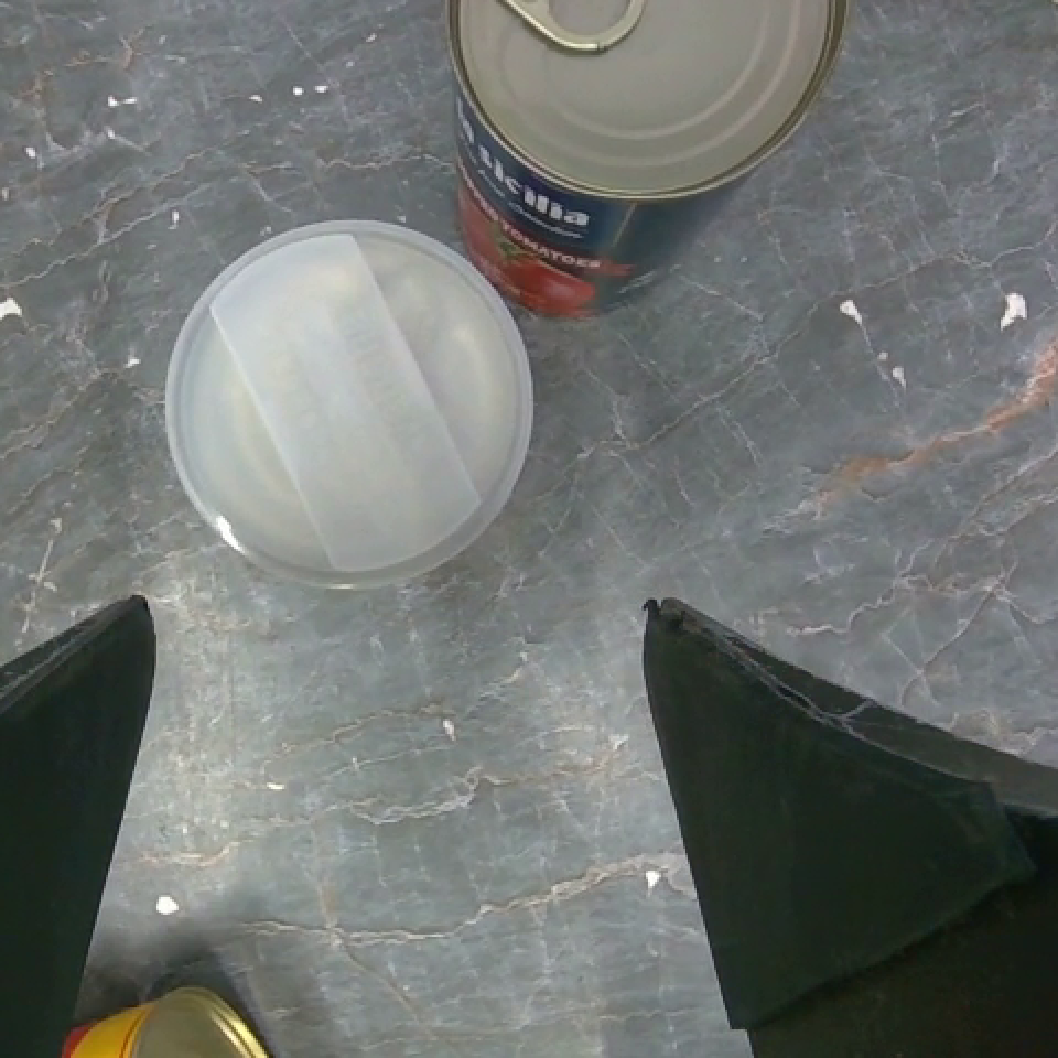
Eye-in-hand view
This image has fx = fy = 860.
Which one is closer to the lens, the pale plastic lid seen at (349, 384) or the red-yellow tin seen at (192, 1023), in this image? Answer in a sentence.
The nearer to the camera, of the pale plastic lid seen at (349, 384) and the red-yellow tin seen at (192, 1023), is the pale plastic lid.
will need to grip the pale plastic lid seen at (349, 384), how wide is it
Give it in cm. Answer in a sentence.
A grasp on the pale plastic lid seen at (349, 384) requires a jaw opening of about 6.6 cm.
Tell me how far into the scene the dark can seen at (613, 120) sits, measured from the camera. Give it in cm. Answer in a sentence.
Seen from the camera, the dark can seen at (613, 120) lies at a depth of 16.4 cm.
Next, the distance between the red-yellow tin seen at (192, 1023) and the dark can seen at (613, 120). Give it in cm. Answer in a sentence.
The estimated distance from the dark can seen at (613, 120) to the red-yellow tin seen at (192, 1023) is 26.5 cm.
